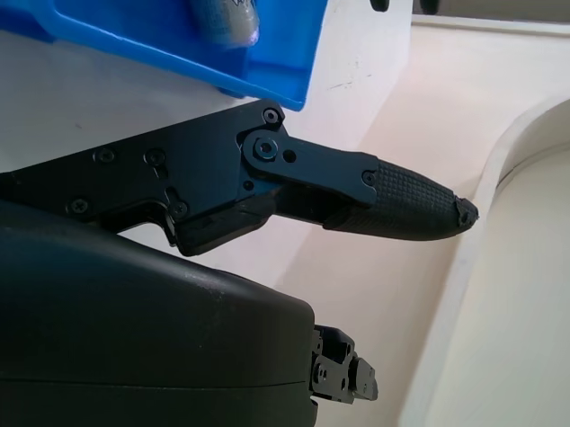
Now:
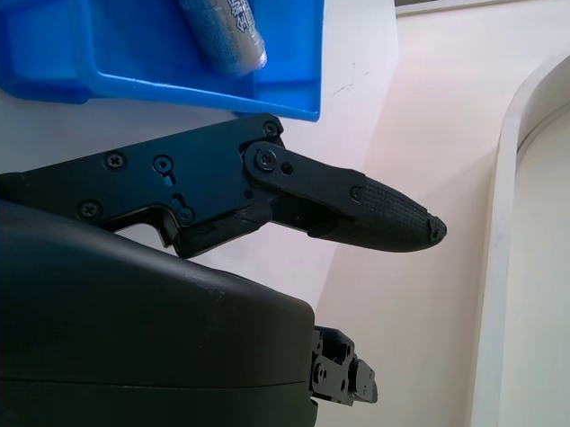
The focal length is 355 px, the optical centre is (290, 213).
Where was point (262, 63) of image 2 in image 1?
[252, 41]
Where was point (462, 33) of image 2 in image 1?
[472, 55]
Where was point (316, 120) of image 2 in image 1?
[299, 109]
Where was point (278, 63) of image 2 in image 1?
[270, 44]
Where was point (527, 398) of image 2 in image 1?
[456, 416]
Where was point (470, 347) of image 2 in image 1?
[415, 360]
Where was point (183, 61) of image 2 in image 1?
[171, 22]
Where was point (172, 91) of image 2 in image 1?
[139, 49]
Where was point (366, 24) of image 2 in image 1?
[377, 25]
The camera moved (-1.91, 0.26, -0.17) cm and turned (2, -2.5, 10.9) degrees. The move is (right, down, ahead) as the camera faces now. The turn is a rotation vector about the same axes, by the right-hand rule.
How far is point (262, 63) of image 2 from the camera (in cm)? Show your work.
In image 1: (252, 41)
Lens distortion: small
Corrected for the turn = (252, 41) rotated by (-2, 2.5, -10.9) degrees = (238, 65)
Disparity in x = 238 - 262 = -24 px
Pixels from centre = 238 - 290 = -52 px
Depth = (focal length * move right - pixels from centre * move ahead) / disparity = (355 * (-1.91) - (-52) * (-0.17)) / (-24) = (-678.05 - 8.84) / (-24) = -686.89 / (-24) = 28.6 cm
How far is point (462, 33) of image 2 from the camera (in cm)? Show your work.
In image 1: (472, 55)
Lens distortion: small
Corrected for the turn = (472, 55) rotated by (-2, 2.5, -10.9) degrees = (456, 33)
Disparity in x = 456 - 462 = -6 px, too small to triangulate
Estimated depth ~ 105.4 cm
